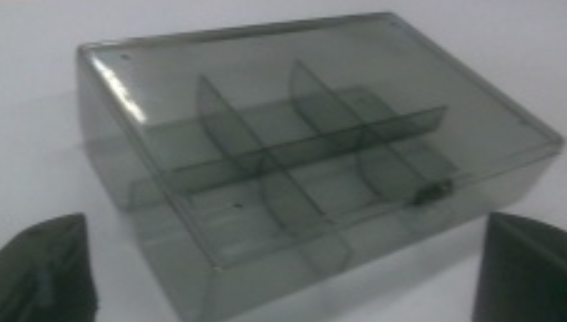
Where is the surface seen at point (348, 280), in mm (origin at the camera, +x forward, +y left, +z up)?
(220, -26, -49)

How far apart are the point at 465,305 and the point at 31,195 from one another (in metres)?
0.185

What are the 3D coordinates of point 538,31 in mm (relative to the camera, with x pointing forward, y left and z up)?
(499, -217, 110)

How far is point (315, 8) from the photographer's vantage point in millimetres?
420

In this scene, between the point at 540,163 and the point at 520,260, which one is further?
the point at 540,163

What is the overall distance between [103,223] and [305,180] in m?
0.098

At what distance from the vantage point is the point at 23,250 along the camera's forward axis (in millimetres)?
78

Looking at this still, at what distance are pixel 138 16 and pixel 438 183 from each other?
225 mm

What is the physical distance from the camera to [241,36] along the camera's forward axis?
26.4 cm

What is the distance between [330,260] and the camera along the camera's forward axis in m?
0.200

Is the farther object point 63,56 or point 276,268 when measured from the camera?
point 63,56

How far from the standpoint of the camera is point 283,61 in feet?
0.924

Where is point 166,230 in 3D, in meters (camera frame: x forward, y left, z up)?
(0.184, 0.041, -0.024)

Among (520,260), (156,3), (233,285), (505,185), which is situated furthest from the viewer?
(156,3)

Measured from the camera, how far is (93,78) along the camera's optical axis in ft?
0.685

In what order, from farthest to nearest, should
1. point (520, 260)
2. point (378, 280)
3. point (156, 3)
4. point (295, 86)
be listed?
point (156, 3) > point (295, 86) > point (378, 280) > point (520, 260)

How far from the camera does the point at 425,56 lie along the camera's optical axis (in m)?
0.301

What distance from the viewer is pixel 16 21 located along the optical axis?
0.307m

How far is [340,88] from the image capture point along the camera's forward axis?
29.1cm

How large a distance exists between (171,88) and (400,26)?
137mm

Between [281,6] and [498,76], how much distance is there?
163mm

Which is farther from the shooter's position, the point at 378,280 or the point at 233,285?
the point at 378,280

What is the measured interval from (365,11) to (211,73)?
0.221 meters
